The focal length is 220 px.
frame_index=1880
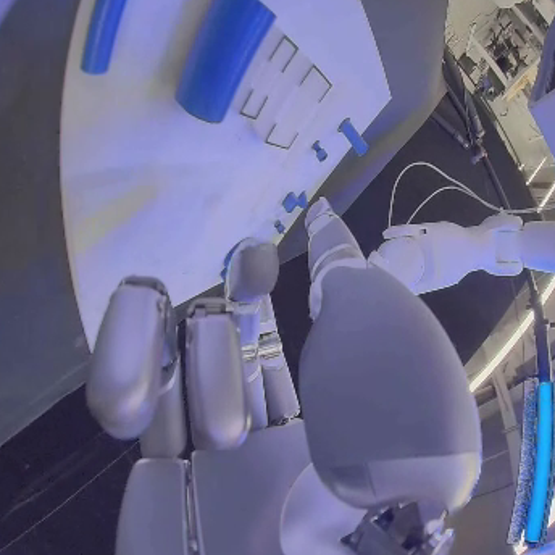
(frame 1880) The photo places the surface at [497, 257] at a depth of 12.4 in.
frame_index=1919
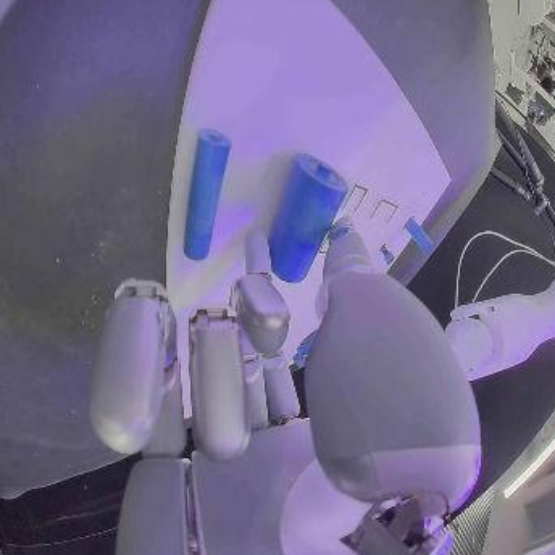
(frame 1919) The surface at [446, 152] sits 8.4 in from the camera.
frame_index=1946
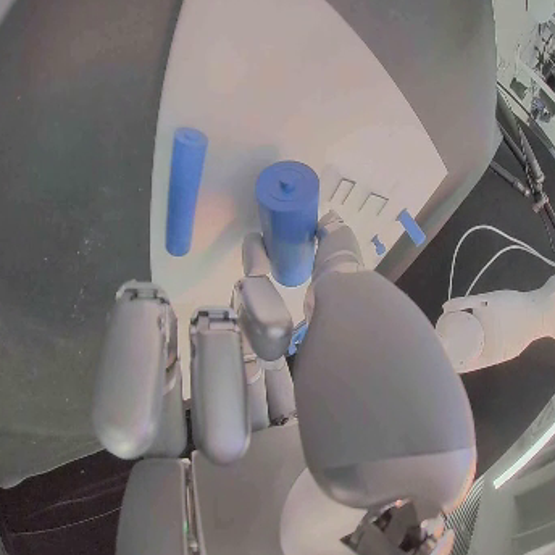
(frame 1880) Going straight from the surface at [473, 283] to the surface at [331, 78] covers 44.5 in.
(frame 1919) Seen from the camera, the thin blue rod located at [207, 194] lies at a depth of 3.5 in.
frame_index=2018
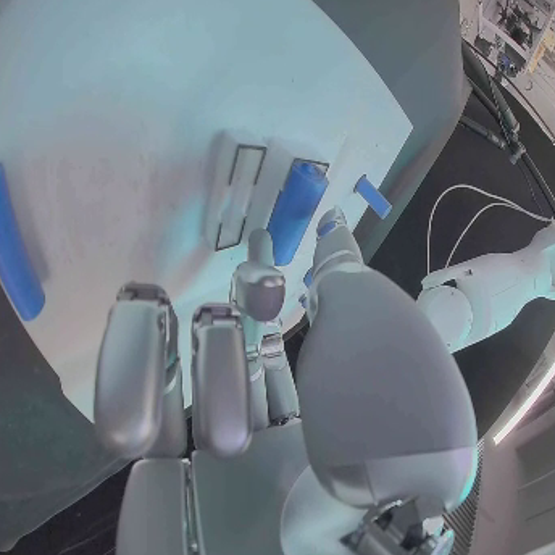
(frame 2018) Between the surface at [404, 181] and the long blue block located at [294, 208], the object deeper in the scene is the surface at [404, 181].
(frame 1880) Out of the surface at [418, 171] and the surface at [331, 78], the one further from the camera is the surface at [418, 171].
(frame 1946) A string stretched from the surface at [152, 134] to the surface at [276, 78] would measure 2.3 in.
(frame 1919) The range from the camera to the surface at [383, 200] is 6.5 in.
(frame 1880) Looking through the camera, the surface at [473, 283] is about 31.8 in away.
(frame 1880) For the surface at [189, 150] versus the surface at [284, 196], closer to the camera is the surface at [189, 150].
